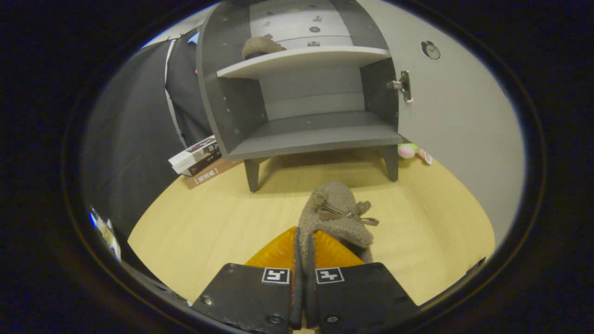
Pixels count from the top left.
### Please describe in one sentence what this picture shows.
A gripper holds a brown fuzzy item in front of a dark grey open cabinet standing on a pale wooden surface, with another brown item on the cabinet's shelf.

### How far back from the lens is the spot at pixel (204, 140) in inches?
Around 22.7 in.

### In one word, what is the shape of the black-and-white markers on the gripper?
Square

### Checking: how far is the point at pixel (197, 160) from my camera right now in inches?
Around 17.2 in.

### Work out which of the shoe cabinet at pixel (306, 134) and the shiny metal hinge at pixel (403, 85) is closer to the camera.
The shiny metal hinge.

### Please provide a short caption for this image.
Gripper holding a fuzzy item near a cabinet

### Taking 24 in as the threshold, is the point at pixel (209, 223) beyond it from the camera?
No.

